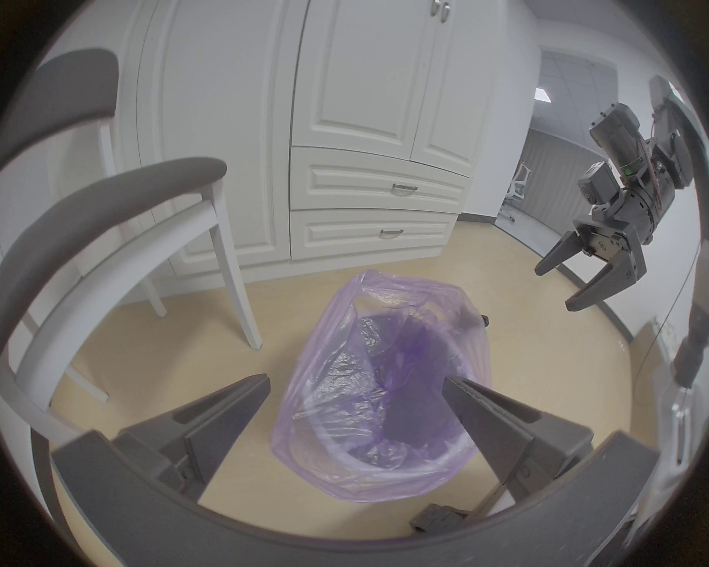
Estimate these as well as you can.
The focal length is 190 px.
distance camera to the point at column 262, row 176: 0.441 m
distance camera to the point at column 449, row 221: 0.856 m
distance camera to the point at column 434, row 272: 0.877 m
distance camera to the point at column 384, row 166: 0.553 m
